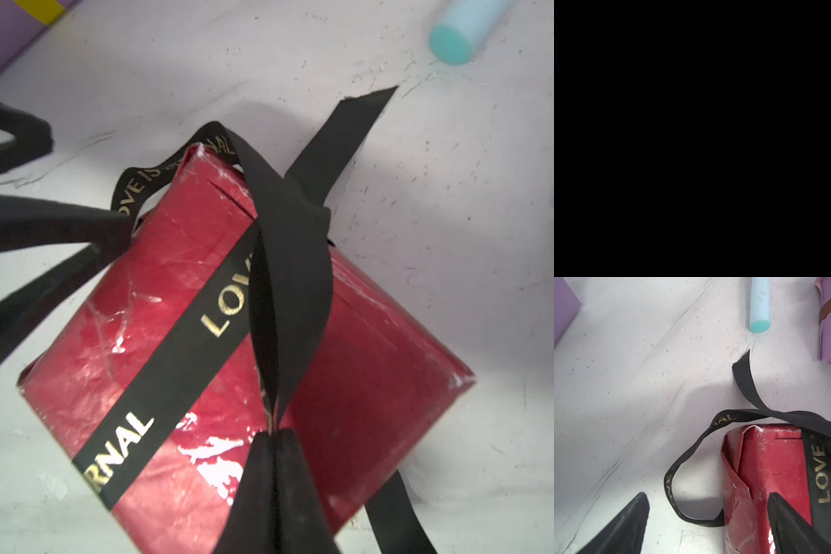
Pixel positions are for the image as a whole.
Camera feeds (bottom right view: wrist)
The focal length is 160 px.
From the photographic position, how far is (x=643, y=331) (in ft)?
0.616

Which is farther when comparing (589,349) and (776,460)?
(589,349)

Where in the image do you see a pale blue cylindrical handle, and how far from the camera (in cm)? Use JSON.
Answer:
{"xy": [760, 305], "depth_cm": 18.0}

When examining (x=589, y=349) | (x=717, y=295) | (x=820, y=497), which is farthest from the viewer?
(x=717, y=295)

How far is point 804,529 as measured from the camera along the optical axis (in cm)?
6.3

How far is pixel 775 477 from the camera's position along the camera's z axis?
0.100 m

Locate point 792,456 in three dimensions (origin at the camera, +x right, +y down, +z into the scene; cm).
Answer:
(7.2, 2.7, 10.4)

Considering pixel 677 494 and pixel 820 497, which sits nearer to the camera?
pixel 820 497

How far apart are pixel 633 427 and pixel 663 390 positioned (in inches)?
1.92

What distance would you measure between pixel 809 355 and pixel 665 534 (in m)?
0.280

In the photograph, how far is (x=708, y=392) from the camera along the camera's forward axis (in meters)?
0.185

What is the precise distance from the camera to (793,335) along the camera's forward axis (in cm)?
20.9

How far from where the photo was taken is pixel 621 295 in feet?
0.627

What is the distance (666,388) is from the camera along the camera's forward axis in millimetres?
181

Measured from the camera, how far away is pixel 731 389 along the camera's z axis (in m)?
0.188

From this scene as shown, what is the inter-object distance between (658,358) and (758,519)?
17.3 centimetres

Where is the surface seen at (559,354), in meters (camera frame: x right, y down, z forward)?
(-0.134, -0.059, 0.176)

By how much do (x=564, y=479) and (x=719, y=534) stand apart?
0.527 ft
